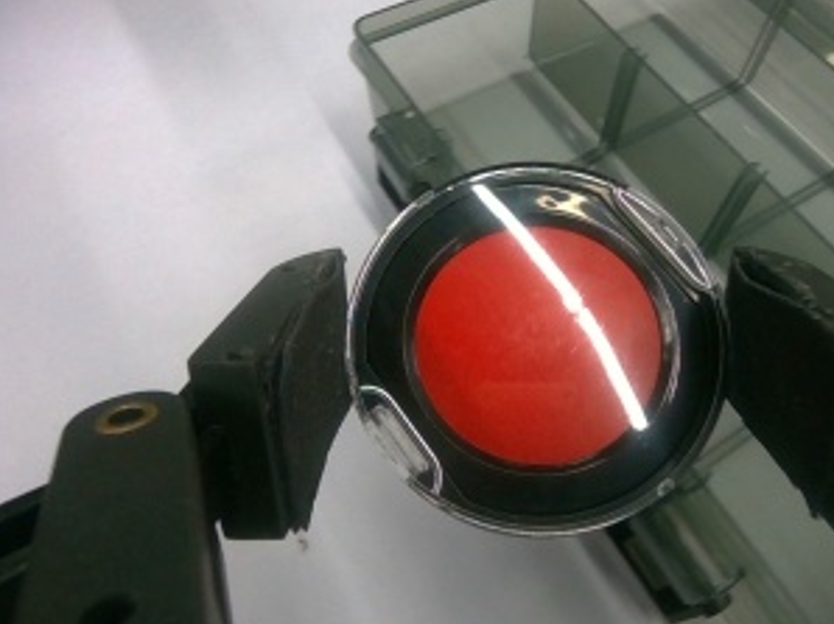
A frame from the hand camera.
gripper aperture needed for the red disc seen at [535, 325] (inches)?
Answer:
1.4 in.
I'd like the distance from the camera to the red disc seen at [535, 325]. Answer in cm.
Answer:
8.8 cm.
